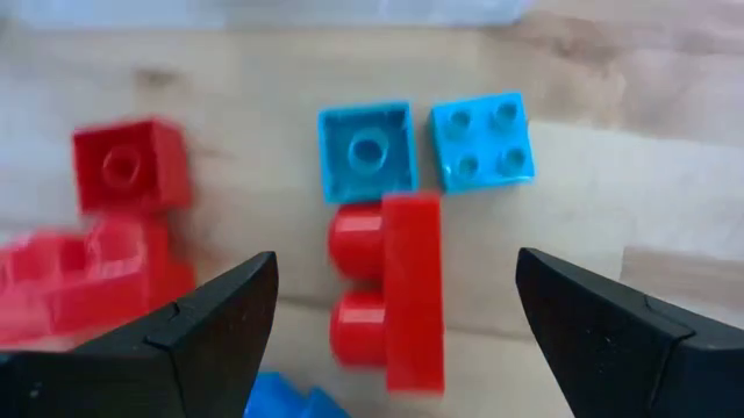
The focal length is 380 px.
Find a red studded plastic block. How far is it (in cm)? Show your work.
Location: (130, 155)
Endpoints: (126, 123), (136, 213)
Apparent size = √((136 − 126)² + (213 − 123)²) = 91 px
True size ≈ 3.3 cm
Depth = focal length × true size ÷ apparent size = 380 × 3.3 ÷ 91 = 13.8 cm
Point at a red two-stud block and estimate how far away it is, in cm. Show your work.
Location: (384, 236)
Endpoints: (385, 198), (387, 387)
Apparent size = √((387 − 385)² + (387 − 198)²) = 189 px
True size ≈ 6.0 cm
Depth = focal length × true size ÷ apparent size = 380 × 6.0 ÷ 189 = 12.1 cm
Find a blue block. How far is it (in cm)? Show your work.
Location: (365, 132)
Endpoints: (362, 106), (372, 200)
Apparent size = √((372 − 362)² + (200 − 106)²) = 95 px
True size ≈ 3.3 cm
Depth = focal length × true size ÷ apparent size = 380 × 3.3 ÷ 95 = 13.2 cm
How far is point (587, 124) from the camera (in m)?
0.15
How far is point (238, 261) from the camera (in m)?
0.15
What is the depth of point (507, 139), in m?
0.13
